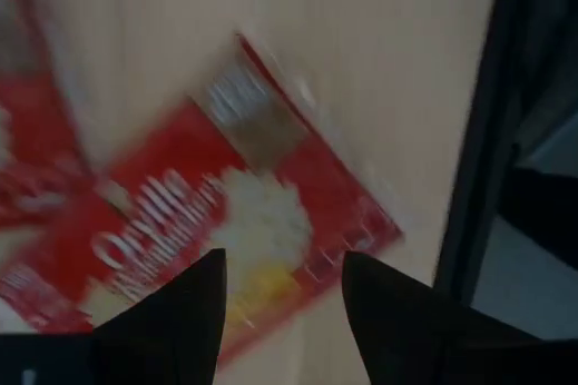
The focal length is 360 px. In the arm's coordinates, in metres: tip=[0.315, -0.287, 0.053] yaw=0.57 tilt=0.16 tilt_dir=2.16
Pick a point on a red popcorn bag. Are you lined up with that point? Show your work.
Red popcorn bag: pixel (234, 183)
Going straight down, the gripper lands at: (280, 229)
Offset right in the picture ≈ -0.018 m
Offset up in the picture ≈ 0.020 m
Picture right, in the arm's axes = (cos(yaw), sin(yaw)) = (cos(0.57), sin(0.57)) = (0.842, 0.540)
Picture up, in the arm's axes = (-sin(yaw), cos(yaw)) = (-0.540, 0.842)
Move = offset right × picture right + offset up × picture up = -0.018 × (0.842, 0.540) + 0.020 × (-0.540, 0.842) = (-0.026, 0.007) m
New position = tip + move = (0.315, -0.287) + (-0.026, 0.007) = (0.289, -0.280) m
Length of the move = √((-0.026)² + 0.007²) = 0.027 m
Lined up (within 0.02 m)? 0.027 ≥ 0.02, so no
